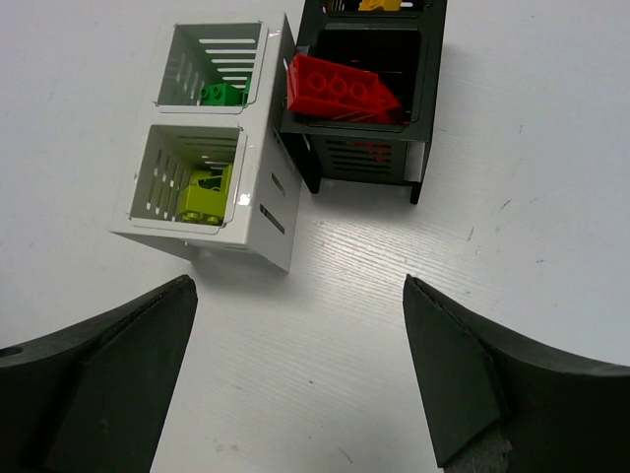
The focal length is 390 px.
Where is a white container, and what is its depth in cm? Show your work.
Pixel: (180, 138)
Opposite edges: (137, 122), (281, 144)
Span in pixels = √((281 − 137)² + (144 − 122)²) = 146 px
True span ≈ 11.2 cm
Depth = focal length × true span ÷ span in pixels = 390 × 11.2 ÷ 146 = 29.9 cm
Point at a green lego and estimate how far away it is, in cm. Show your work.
Pixel: (220, 94)
Opposite edges: (201, 94), (240, 94)
Span in pixels = 240 − 201 = 39 px
True span ≈ 3.6 cm
Depth = focal length × true span ÷ span in pixels = 390 × 3.6 ÷ 39 = 36.0 cm
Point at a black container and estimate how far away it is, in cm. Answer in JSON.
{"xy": [397, 44], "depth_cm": 29.1}
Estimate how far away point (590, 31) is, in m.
0.387
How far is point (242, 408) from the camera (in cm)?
36.3
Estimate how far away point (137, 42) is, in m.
0.486
